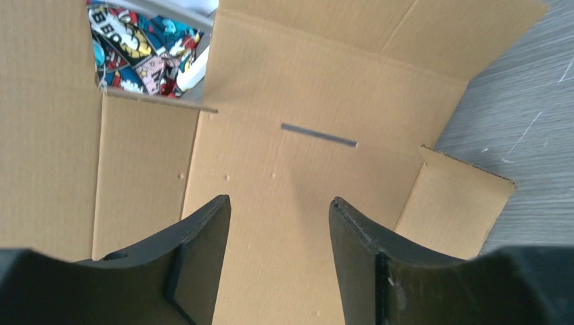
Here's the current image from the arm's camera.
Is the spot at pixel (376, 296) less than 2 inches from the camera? No
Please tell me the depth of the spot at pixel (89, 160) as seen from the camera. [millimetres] Roughly 192 millimetres.
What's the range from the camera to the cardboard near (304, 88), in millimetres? 204 millimetres.
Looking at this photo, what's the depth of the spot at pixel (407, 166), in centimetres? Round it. Looks like 23 centimetres.
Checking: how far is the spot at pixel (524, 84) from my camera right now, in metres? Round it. Close to 0.23 metres.
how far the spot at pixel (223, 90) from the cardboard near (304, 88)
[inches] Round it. 2 inches
